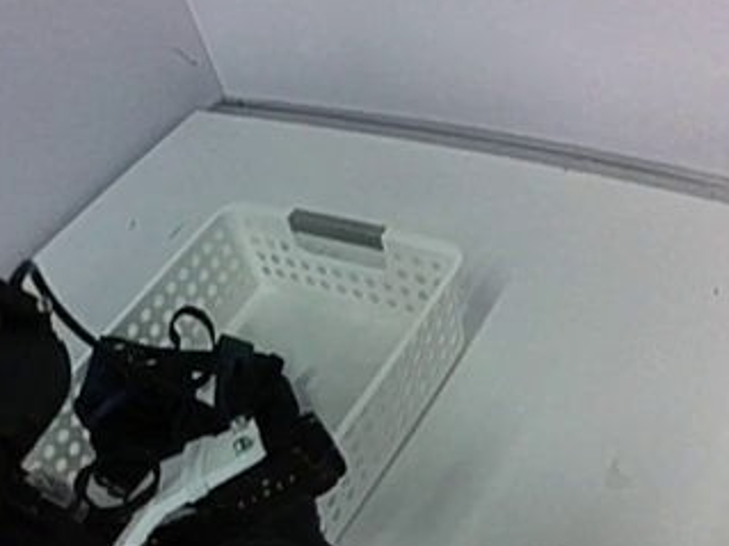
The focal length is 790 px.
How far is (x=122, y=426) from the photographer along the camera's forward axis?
0.455 m

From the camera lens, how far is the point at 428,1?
709 mm

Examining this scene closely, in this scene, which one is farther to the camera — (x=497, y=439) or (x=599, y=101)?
(x=599, y=101)

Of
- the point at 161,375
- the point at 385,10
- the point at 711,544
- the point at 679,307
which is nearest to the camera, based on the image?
the point at 711,544

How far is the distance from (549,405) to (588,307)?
0.301ft

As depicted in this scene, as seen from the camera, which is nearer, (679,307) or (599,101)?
(679,307)

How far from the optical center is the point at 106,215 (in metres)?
0.809

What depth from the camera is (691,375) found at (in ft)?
1.587

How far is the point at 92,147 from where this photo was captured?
2.749 feet

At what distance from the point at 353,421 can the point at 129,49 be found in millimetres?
606

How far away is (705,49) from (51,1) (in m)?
0.634

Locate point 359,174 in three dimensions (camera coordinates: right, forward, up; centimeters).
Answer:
(-0.4, 74.3, 9.3)

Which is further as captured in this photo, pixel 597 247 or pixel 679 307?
pixel 597 247

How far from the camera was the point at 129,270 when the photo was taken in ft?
2.365

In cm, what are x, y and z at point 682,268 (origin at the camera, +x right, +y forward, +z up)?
(23.7, 55.5, 0.6)

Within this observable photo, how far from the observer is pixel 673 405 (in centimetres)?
47.0

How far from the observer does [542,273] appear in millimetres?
586

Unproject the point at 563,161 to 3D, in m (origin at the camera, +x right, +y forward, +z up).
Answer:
(0.181, 0.696, 0.103)

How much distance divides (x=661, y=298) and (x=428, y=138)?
0.323 meters

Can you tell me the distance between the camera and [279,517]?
271mm

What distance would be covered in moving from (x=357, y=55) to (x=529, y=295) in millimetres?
364

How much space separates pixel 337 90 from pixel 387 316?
37.0cm

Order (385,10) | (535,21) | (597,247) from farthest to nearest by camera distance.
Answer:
(385,10), (535,21), (597,247)
